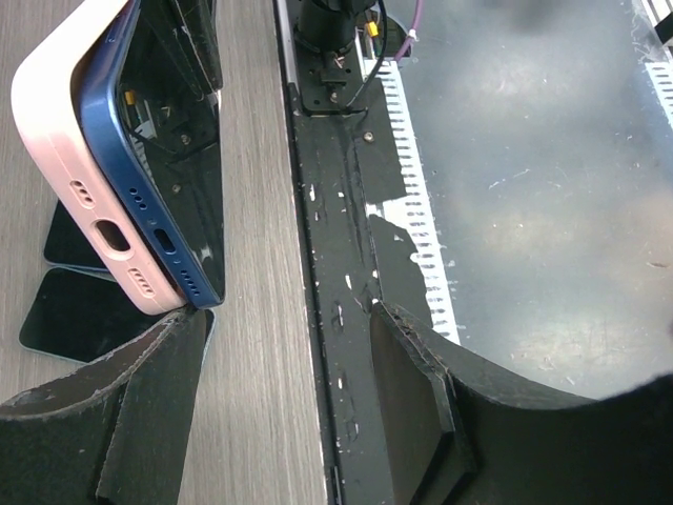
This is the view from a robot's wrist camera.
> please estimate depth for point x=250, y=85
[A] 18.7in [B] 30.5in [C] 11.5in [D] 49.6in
[A]
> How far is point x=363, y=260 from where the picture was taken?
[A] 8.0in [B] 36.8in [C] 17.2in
[C]
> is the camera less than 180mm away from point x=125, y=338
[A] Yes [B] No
[B]
